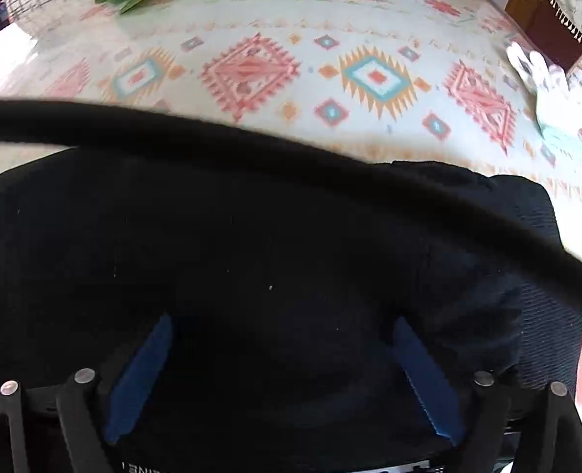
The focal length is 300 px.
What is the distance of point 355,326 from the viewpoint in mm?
124

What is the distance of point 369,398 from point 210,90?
226mm

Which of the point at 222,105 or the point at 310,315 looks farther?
the point at 222,105

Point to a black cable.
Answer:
(335,167)

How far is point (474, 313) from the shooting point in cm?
12.3

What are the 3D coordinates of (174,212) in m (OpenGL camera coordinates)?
(-0.057, 0.011, -0.138)

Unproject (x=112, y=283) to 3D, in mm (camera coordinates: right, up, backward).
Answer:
(-87, -23, -127)

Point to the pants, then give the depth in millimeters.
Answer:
(237, 246), 134 millimeters

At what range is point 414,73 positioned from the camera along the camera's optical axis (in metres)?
0.219

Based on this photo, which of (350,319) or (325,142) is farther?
(325,142)

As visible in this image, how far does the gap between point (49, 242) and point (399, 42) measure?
337 mm

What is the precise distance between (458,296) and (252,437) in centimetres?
11.2

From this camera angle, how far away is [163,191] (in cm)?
14.2

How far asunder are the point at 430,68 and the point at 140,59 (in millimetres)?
279

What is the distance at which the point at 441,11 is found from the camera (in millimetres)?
290

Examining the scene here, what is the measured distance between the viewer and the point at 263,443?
0.341ft

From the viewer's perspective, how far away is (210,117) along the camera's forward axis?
0.194 m

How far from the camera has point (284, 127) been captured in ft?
0.622

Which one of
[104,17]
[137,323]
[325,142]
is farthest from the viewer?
[104,17]
